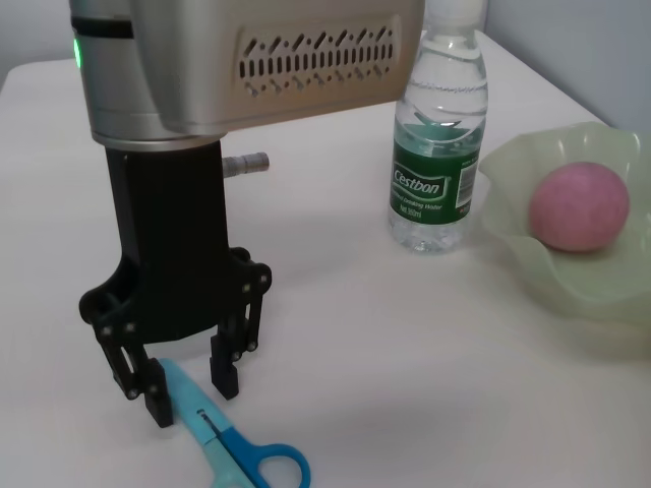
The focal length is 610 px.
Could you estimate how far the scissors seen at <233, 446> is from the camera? 31.7 cm.
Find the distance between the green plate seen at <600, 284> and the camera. 43.1 cm.
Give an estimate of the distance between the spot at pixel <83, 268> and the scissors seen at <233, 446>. 19.5 cm.
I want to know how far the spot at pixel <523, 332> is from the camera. 39.3 cm.
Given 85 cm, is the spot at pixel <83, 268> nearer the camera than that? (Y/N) Y.
